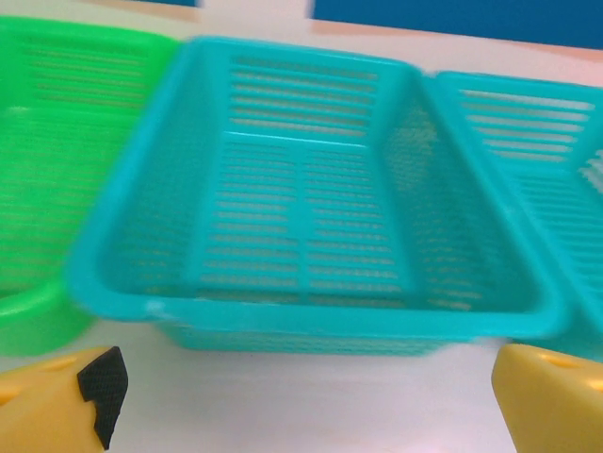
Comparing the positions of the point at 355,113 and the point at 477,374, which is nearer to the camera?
the point at 477,374

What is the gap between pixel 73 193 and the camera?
35.0cm

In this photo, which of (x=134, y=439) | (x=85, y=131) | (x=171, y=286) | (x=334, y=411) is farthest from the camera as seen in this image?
(x=85, y=131)

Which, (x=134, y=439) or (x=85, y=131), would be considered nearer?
(x=134, y=439)

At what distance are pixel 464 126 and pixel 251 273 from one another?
22.6 centimetres

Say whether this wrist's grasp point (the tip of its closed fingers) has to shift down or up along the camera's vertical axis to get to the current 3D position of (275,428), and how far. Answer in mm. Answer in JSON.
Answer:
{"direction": "down", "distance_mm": 92}

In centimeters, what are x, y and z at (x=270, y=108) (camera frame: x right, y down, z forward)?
(-3.7, -14.0, 44.1)

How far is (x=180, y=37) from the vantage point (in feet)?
1.414

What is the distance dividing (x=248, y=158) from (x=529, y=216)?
0.939 feet

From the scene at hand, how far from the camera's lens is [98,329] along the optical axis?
0.857 feet

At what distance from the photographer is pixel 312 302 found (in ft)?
0.971

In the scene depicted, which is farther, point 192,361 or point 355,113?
point 355,113

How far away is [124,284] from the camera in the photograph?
0.657 feet

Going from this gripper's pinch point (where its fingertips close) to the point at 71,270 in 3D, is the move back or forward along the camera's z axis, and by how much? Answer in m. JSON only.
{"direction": "forward", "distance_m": 0.075}

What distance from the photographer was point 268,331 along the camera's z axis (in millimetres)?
165

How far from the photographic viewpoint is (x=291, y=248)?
0.334 meters

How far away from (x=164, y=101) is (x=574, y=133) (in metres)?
0.485

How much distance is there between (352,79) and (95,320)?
353 mm

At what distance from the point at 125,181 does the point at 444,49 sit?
425 millimetres

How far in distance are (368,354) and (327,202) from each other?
6.53 inches

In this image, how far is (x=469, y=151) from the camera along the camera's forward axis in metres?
0.296

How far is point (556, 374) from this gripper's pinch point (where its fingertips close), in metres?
0.053

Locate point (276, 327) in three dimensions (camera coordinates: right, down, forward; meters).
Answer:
(-0.011, 0.045, 0.165)

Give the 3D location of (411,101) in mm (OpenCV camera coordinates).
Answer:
(119, -136, 404)

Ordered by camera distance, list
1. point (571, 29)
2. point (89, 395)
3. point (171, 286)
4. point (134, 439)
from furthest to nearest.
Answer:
point (571, 29) → point (171, 286) → point (134, 439) → point (89, 395)

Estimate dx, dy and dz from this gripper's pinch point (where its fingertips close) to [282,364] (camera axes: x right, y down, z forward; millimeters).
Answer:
(-16, 63, 167)

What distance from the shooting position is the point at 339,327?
0.169m
